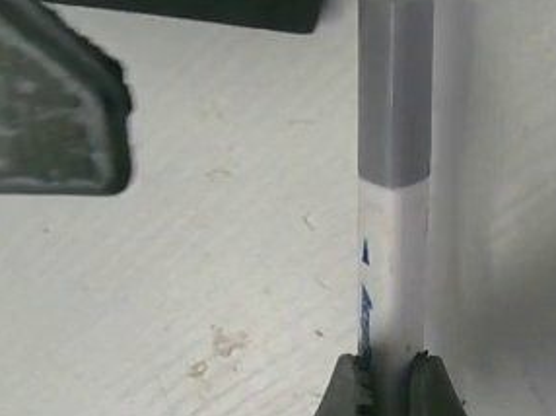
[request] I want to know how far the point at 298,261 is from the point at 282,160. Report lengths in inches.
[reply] Around 0.9 in.
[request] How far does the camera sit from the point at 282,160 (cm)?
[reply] Around 16.8 cm.
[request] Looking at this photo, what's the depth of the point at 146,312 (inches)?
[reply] Around 7.9 in.
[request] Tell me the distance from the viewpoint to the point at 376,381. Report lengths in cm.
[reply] Around 13.2 cm.
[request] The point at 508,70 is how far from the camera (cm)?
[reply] Around 13.6 cm.
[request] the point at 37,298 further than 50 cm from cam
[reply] No.
